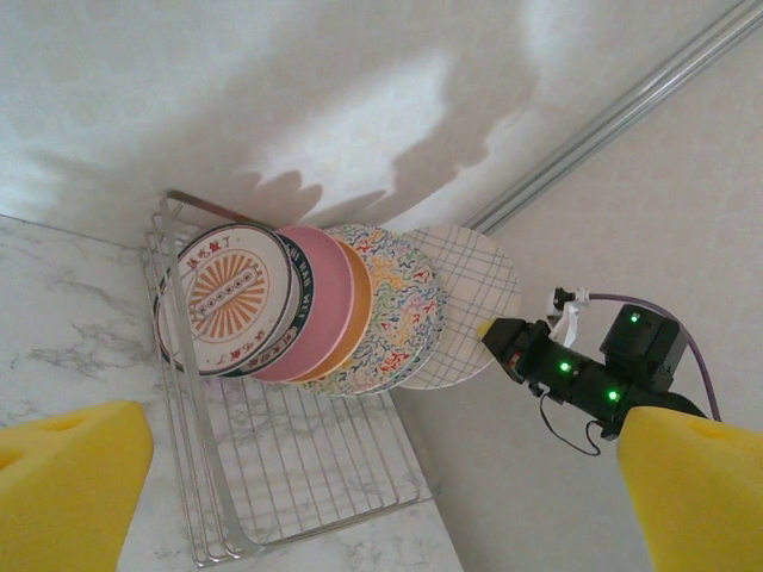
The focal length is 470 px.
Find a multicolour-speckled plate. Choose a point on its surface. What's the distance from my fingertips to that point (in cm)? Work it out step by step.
Where the fingertips would meet: at (384, 429), depth ≈ 9.5 cm
Multicolour-speckled plate: at (407, 315), depth ≈ 62.1 cm
Ahead = object depth − fingertip depth = 62.1 − 9.5 = 52.6 cm
Right of the fingertips ≈ 3.5 cm
Down from the fingertips ≈ 1.2 cm
Total distance = √(ahead² + right² + down²) = √(52.6² + 3.5² + 1.2²) = 52.7 cm
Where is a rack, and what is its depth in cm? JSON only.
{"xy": [281, 464], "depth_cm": 56.7}
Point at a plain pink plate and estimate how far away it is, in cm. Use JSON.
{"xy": [322, 334], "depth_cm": 51.7}
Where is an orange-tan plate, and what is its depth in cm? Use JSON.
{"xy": [364, 286], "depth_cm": 55.9}
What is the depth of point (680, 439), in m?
0.076
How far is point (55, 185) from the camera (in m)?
0.482
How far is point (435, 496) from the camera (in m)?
0.784
